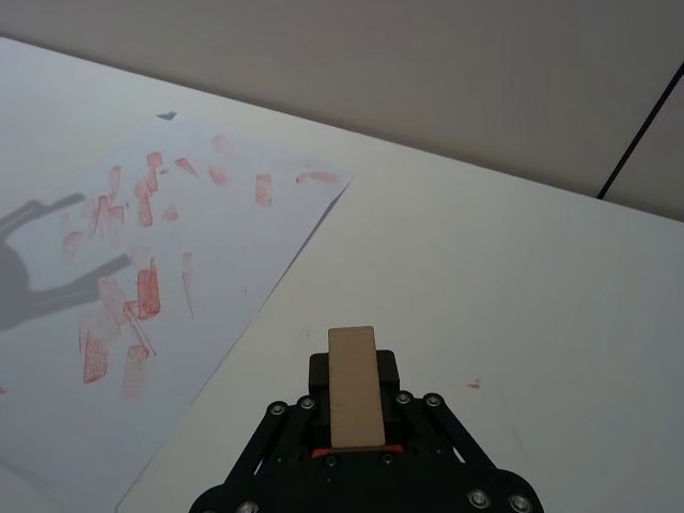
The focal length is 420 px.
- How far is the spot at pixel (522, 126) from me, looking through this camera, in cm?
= 35.8
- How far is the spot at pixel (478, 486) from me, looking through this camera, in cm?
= 9.9
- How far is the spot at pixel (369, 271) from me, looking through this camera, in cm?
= 30.8
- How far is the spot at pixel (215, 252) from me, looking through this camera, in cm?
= 31.0
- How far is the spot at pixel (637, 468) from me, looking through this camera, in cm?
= 22.6
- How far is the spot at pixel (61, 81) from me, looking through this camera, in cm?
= 44.7
